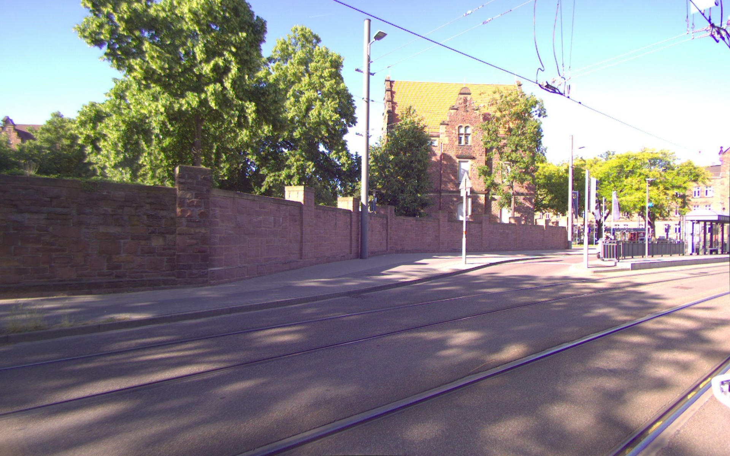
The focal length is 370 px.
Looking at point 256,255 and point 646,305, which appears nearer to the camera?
point 646,305

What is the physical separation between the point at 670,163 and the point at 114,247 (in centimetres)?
6080

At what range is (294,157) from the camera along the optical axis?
31.8 m

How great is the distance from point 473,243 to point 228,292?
854 inches

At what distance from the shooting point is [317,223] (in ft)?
46.3

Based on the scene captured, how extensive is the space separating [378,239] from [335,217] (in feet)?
17.3

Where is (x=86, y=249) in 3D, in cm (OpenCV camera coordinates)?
(-592, 38, 788)

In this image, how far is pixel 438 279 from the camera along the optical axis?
463 inches

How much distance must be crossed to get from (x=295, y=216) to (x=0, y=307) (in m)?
7.59

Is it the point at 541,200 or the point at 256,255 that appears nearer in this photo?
the point at 256,255

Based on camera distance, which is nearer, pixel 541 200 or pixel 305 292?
pixel 305 292

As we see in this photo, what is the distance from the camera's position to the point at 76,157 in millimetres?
59151

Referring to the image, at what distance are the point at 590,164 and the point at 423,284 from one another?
182 feet

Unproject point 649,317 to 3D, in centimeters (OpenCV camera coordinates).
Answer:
(513, 152, 683)

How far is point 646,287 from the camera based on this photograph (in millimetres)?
10610

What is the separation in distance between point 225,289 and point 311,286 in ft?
6.38

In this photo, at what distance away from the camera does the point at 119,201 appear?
8.15 metres

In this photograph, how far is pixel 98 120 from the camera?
15639 millimetres

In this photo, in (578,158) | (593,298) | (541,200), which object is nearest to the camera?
(593,298)

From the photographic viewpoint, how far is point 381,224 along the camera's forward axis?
811 inches

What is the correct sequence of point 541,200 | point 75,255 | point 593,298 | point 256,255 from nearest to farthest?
point 75,255 < point 593,298 < point 256,255 < point 541,200

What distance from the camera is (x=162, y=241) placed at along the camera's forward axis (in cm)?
861

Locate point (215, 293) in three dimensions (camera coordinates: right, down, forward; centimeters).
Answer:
(-318, 126, 784)
